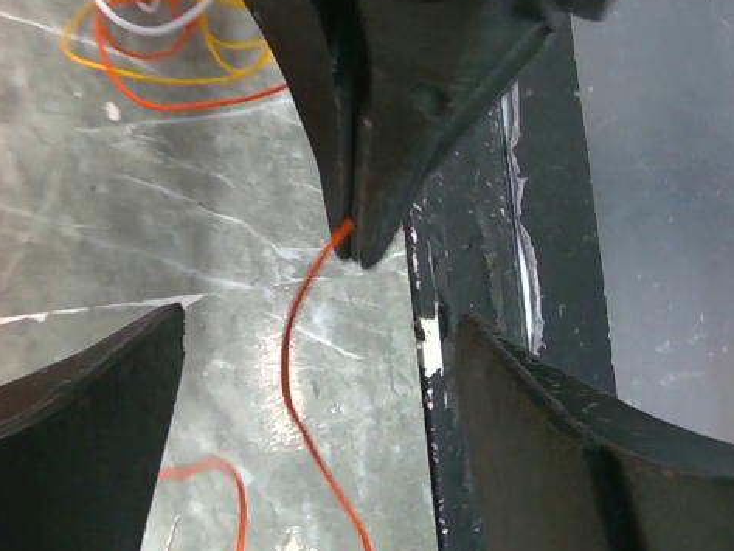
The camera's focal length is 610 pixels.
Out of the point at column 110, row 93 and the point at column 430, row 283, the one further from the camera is the point at column 430, row 283.
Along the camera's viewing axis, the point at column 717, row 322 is 38.6 centimeters out.
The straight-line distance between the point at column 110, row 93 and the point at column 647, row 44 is 31.2 centimeters.
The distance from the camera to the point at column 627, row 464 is 6.3 centimeters.
